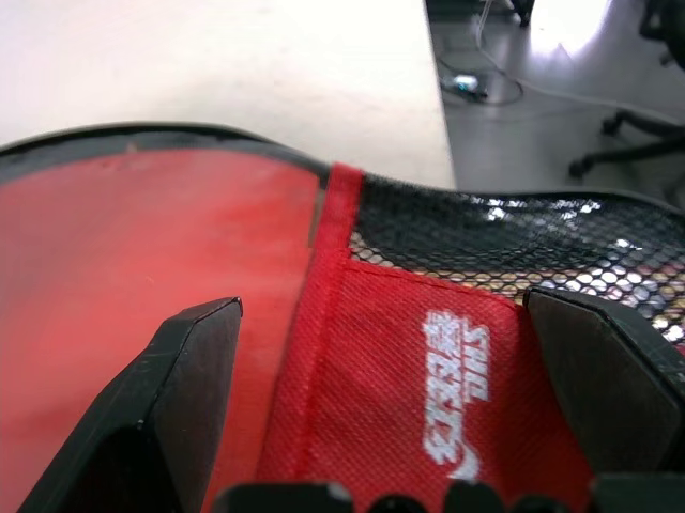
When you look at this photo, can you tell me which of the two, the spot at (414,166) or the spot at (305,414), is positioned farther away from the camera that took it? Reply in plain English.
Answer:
In terms of distance to the camera, between the spot at (414,166) and the spot at (305,414) the larger belongs to the spot at (414,166).
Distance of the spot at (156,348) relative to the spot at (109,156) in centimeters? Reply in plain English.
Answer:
As the crow flies, the spot at (109,156) to the spot at (156,348) is 11.6 cm.
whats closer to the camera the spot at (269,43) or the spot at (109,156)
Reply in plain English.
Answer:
Of the spot at (269,43) and the spot at (109,156), the shallower in depth is the spot at (109,156).
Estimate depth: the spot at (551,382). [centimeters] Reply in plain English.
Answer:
The spot at (551,382) appears at a camera distance of 9.1 cm.
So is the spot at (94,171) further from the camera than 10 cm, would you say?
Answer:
yes
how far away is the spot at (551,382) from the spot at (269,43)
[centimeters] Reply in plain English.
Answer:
In the real scene, the spot at (269,43) and the spot at (551,382) are separated by 26.6 cm, point to point.
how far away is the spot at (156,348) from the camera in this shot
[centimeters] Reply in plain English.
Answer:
The spot at (156,348) has a depth from the camera of 7.1 cm.
